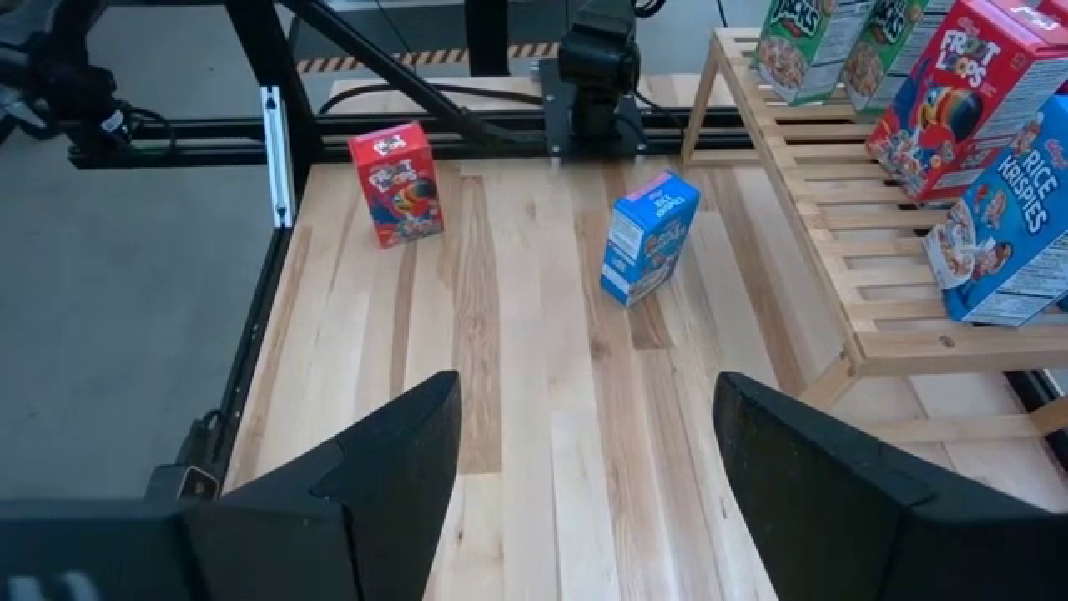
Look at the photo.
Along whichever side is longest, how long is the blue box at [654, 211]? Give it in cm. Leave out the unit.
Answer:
13.8
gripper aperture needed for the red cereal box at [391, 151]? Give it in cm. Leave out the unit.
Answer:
7.4
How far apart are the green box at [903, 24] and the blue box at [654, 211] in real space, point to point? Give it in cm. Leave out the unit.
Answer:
24.1
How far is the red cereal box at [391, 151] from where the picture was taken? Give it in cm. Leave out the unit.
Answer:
52.3
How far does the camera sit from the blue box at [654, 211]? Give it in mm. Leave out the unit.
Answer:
480
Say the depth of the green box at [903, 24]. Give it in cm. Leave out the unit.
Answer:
42.6
